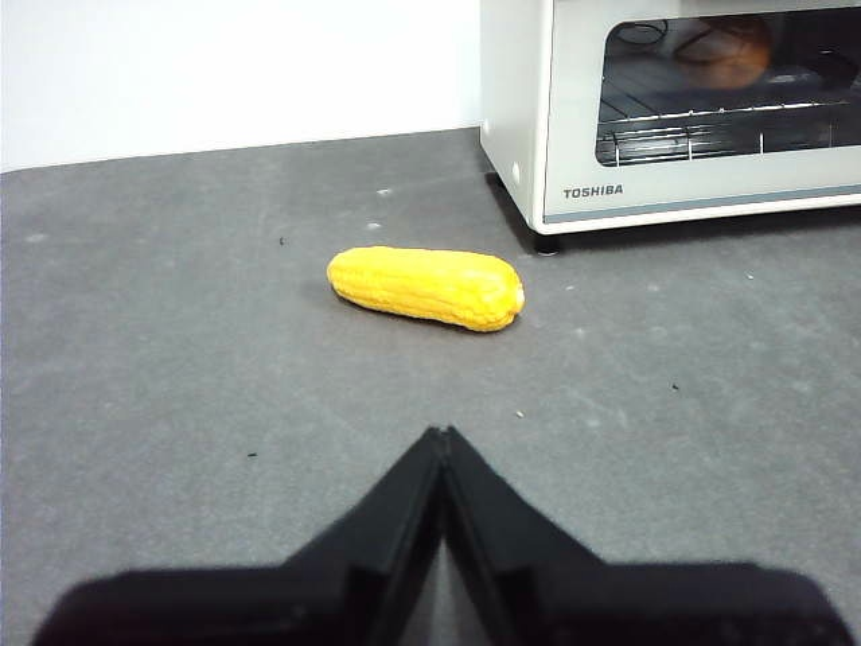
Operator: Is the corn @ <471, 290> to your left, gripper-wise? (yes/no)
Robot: no
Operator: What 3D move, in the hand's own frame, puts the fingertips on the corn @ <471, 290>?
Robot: 1.7 cm to the right; 3.4 cm down; 23.0 cm forward
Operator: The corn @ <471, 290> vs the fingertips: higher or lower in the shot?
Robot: higher
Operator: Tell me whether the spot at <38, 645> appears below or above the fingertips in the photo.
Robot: below
